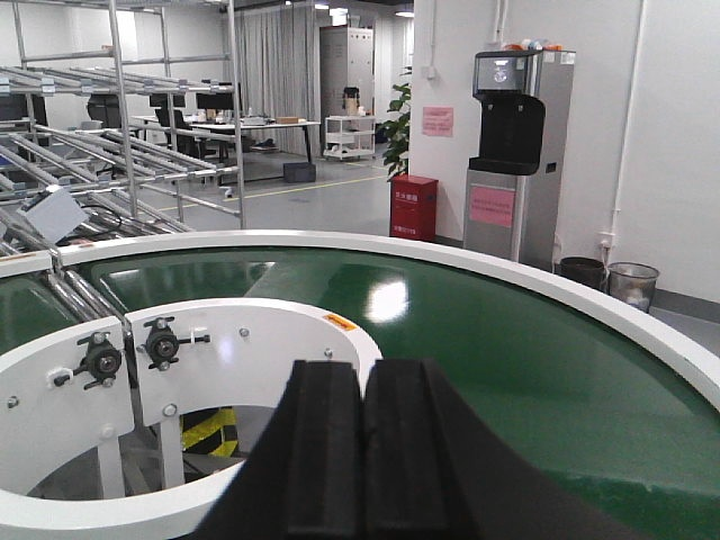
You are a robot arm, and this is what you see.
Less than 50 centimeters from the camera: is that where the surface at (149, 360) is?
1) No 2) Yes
1
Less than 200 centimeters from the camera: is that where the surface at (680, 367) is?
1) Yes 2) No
1
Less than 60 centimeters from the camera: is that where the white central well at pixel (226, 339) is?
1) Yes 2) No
2
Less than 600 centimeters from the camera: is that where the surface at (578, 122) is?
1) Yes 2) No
1
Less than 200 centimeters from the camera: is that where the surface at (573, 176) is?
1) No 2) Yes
1
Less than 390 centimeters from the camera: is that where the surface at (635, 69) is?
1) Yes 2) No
1
